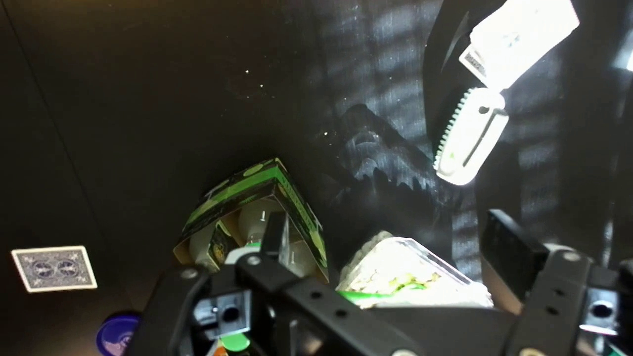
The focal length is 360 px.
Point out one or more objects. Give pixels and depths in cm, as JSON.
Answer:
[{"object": "white brush", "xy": [473, 136], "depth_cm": 37.4}]

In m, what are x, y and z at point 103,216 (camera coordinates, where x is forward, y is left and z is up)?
(0.448, 0.267, -0.044)

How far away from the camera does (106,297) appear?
496mm

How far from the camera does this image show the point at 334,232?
470 mm

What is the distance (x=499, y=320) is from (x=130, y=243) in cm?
47.3

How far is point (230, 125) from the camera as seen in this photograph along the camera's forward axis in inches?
16.19

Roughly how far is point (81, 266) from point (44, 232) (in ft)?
0.20

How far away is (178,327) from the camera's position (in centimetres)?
8.6

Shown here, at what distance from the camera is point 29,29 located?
365 mm

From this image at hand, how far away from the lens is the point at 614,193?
0.47m

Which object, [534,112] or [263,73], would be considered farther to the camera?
[534,112]

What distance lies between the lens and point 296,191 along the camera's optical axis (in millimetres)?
419

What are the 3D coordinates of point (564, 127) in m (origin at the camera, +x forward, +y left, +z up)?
(0.433, -0.293, 0.064)

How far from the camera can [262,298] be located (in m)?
0.10

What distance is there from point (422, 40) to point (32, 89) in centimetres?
41.9

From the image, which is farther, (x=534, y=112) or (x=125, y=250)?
(x=125, y=250)

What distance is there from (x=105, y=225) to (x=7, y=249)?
0.13 m

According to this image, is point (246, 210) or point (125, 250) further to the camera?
point (125, 250)
